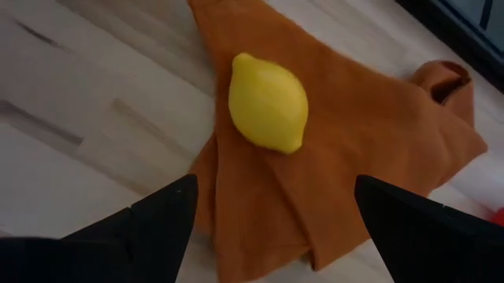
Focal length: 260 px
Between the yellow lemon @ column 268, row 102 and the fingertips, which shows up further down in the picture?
the fingertips
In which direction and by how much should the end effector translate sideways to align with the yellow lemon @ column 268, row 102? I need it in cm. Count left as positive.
+0.3
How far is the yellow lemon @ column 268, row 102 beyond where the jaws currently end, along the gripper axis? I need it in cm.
3.5
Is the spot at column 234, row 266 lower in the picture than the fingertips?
yes
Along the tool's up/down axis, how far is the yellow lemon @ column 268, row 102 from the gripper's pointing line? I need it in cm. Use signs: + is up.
+3.0
